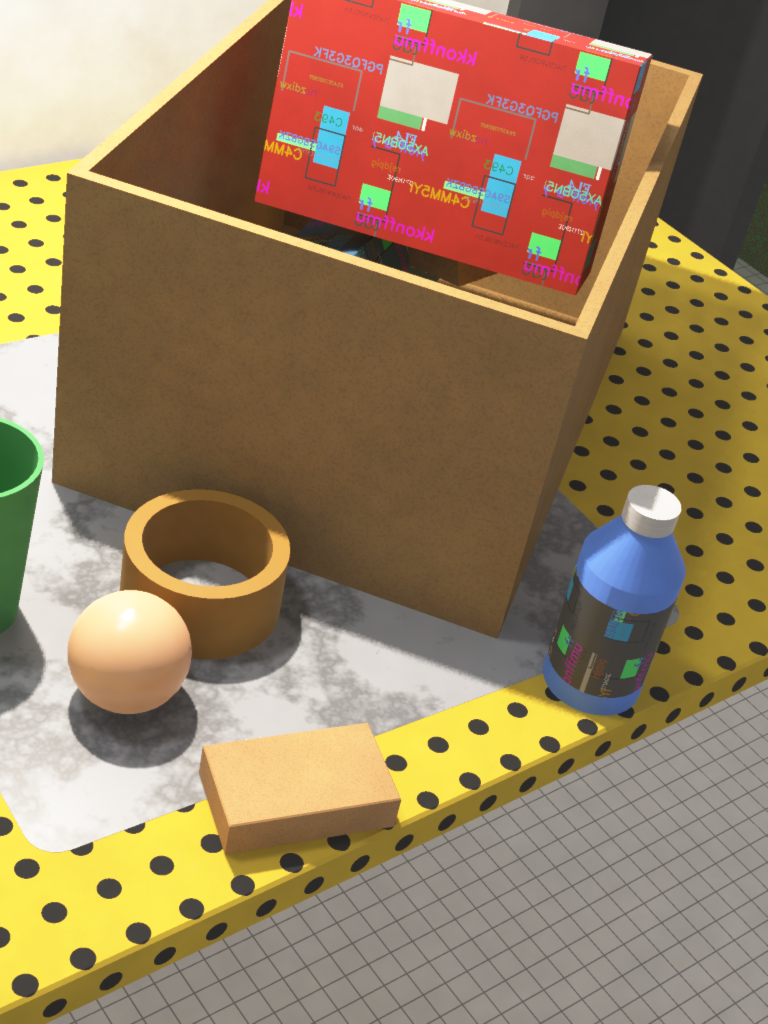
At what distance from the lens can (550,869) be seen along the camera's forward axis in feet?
6.281

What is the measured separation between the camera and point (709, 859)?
6.462 feet

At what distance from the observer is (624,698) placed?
0.927 meters

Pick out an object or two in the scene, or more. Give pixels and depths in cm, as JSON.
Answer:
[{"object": "box", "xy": [298, 787], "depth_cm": 81.9}]

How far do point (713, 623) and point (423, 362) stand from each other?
0.283 meters

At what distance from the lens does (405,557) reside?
95.3 centimetres

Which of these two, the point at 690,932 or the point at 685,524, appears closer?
the point at 685,524

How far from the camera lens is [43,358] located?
43.74 inches

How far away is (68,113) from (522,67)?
490mm

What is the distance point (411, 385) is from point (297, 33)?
0.909 ft

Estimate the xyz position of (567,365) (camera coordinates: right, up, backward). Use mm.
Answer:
(98, 78, -843)

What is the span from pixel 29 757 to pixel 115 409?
229 millimetres

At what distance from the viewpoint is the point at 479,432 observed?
2.903 feet

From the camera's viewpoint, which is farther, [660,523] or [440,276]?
[440,276]

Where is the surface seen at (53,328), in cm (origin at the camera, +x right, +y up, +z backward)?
(-23.8, 13.2, -114.2)

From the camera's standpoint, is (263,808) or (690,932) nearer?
(263,808)

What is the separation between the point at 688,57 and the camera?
8.103 ft

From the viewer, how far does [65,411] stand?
97.1cm
